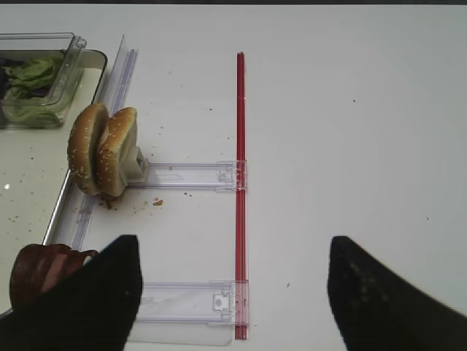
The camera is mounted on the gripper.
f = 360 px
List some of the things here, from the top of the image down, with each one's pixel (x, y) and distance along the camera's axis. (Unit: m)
1. clear plastic container: [41, 74]; 0.473 m
2. green lettuce: [34, 74]; 0.470 m
3. sesame seed bun: [87, 129]; 0.323 m
4. sesame seed bun: [119, 136]; 0.333 m
5. beige tray: [34, 167]; 0.416 m
6. dark brown round object: [36, 268]; 0.277 m
7. red strip: [241, 333]; 0.310 m

